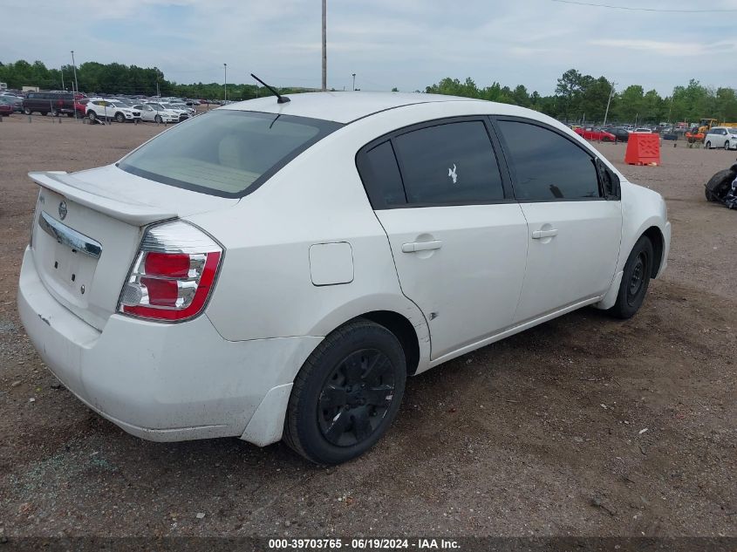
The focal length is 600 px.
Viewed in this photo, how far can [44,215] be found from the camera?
9.41ft

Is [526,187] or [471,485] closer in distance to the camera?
[471,485]

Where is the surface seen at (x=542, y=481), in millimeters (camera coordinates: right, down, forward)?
(824, 977, 2832)

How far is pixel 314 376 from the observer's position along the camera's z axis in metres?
2.54

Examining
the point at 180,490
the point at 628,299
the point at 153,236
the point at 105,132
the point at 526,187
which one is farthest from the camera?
the point at 105,132

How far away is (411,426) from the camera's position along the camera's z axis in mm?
3254

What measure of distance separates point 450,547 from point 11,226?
693 cm

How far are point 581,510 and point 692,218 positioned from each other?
29.4 feet

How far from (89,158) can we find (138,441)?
14.4 meters

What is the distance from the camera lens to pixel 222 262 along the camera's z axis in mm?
2219

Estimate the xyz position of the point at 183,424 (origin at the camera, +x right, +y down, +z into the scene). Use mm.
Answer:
(-720, 578, 2324)

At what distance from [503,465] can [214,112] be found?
257cm

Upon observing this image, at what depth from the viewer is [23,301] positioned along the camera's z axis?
9.35ft

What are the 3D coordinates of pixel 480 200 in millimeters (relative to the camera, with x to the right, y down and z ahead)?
(612, -416, 3271)

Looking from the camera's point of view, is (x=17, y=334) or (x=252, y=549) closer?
(x=252, y=549)

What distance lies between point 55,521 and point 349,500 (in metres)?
1.20

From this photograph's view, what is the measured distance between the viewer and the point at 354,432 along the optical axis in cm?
286

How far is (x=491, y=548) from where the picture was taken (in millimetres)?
2400

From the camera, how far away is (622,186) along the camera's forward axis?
174 inches

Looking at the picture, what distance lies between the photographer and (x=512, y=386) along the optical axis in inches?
149

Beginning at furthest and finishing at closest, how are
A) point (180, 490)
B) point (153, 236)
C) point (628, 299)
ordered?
point (628, 299), point (180, 490), point (153, 236)

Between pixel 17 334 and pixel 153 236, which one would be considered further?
pixel 17 334

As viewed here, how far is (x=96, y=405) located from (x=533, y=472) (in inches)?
78.9
